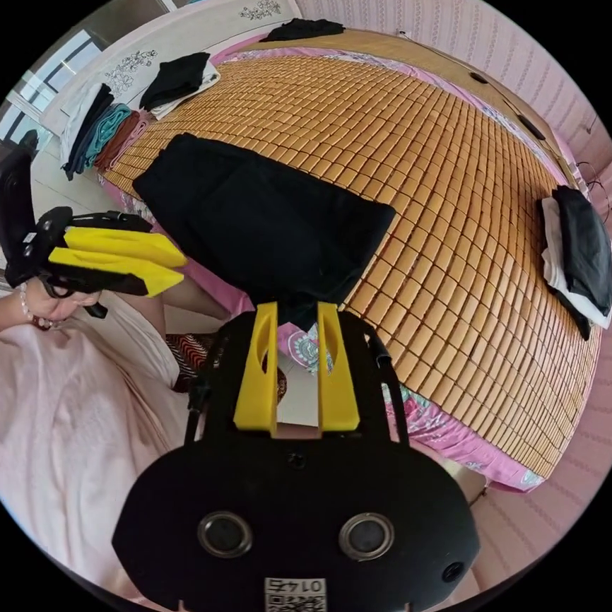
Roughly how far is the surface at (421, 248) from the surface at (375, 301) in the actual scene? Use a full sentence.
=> The distance from the surface at (421, 248) to the surface at (375, 301) is 3.7 inches.
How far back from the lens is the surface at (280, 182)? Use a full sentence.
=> As far as I can tell, the surface at (280, 182) is 9.6 inches from the camera.
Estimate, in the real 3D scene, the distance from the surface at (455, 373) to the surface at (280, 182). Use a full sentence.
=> The direct distance between the surface at (455, 373) and the surface at (280, 182) works out to 13.2 inches.
